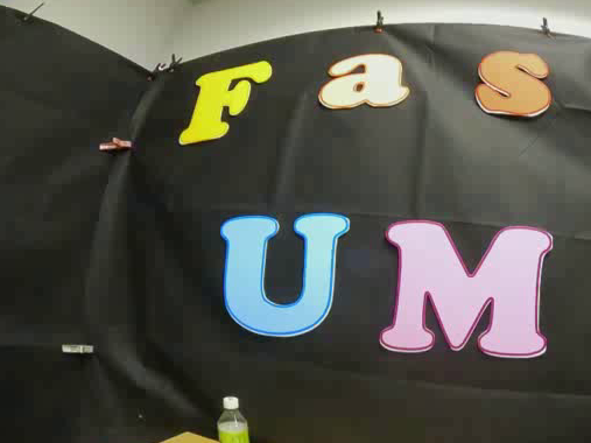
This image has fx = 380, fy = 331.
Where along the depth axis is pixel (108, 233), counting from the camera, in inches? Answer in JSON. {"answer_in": 48}
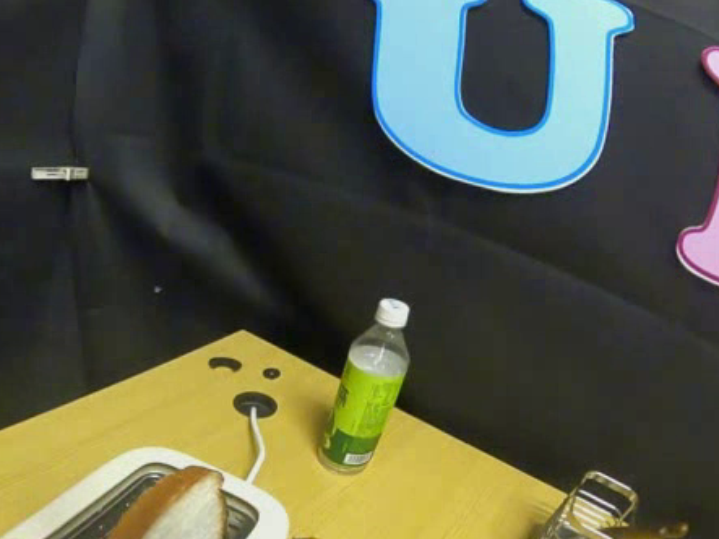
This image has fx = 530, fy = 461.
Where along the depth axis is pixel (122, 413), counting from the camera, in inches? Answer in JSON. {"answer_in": 22}
